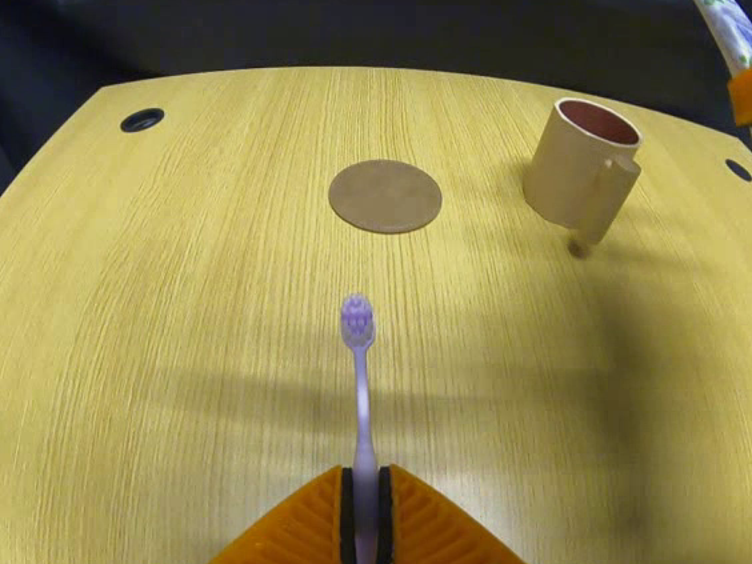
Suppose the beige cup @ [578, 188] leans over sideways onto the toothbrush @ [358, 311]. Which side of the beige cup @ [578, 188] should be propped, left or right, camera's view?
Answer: left
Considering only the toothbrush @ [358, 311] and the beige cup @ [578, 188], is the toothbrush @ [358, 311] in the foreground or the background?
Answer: the foreground
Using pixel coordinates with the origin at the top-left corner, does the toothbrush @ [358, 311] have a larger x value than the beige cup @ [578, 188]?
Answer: no
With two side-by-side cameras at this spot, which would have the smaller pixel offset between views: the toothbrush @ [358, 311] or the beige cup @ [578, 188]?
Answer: the beige cup
